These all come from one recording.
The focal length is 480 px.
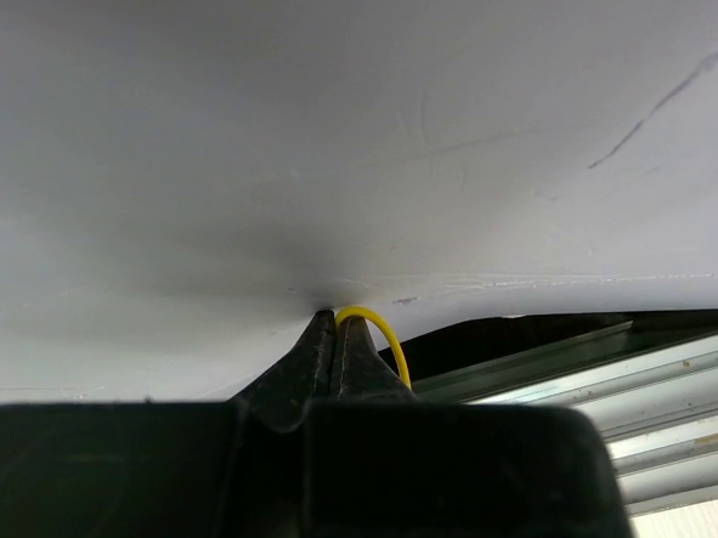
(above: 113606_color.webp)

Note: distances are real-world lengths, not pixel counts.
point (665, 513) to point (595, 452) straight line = 287 millimeters
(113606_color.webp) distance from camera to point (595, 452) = 32 millimeters
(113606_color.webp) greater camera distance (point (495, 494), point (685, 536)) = Point (685, 536)
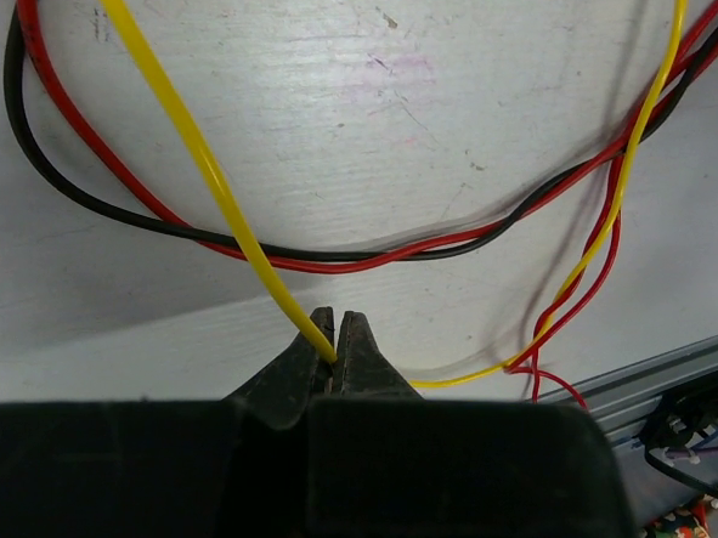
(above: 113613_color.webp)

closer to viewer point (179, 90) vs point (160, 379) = Point (179, 90)
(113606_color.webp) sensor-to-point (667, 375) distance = 277 millimeters
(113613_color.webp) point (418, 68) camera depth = 131 millimeters
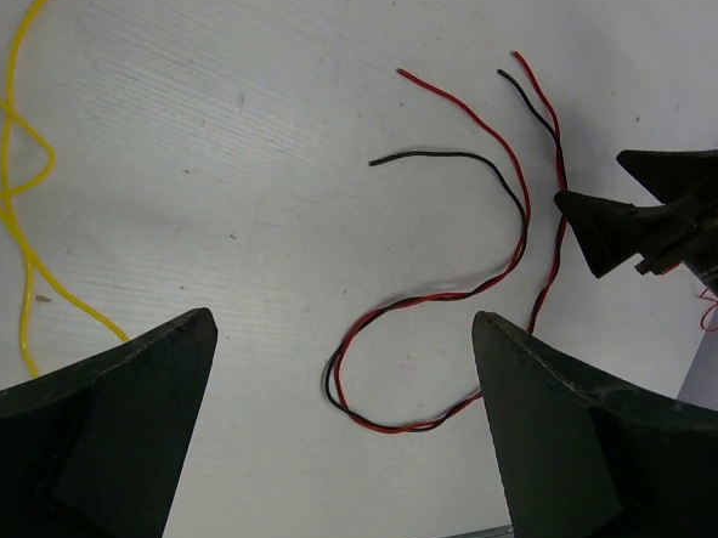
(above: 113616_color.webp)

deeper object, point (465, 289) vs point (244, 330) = Point (465, 289)
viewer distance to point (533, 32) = 375 millimeters
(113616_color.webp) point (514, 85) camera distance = 381 millimeters
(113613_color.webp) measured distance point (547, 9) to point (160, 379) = 169 millimeters
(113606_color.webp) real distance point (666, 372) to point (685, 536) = 85 millimeters
